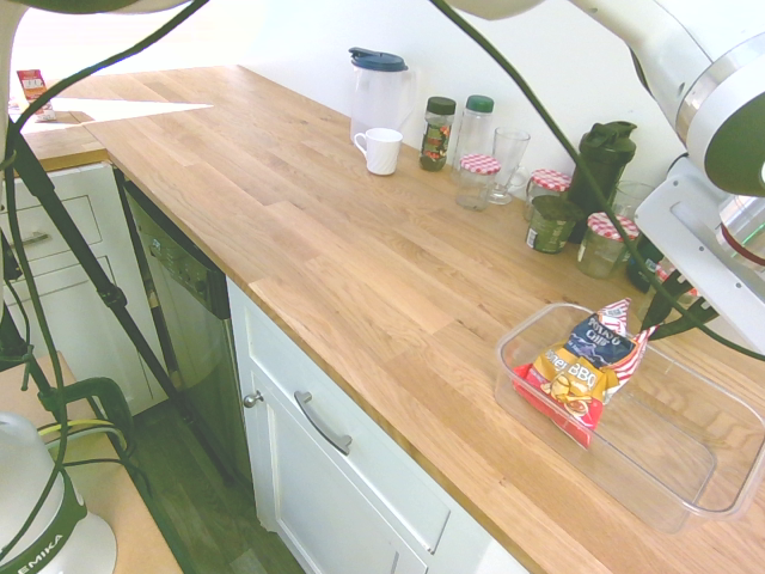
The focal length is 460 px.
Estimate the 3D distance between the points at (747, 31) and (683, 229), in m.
0.20
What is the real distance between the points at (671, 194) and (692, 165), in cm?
3.0
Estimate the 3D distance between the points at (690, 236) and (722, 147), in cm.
17.7
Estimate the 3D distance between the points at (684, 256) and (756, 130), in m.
0.20
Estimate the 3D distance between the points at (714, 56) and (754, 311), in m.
0.22
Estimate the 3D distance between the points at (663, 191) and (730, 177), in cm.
17.0
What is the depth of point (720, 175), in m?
0.30
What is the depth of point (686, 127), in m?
0.32
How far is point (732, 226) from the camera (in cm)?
37.8
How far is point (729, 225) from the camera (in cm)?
38.1
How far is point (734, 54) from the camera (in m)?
0.29
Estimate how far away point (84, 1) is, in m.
0.15
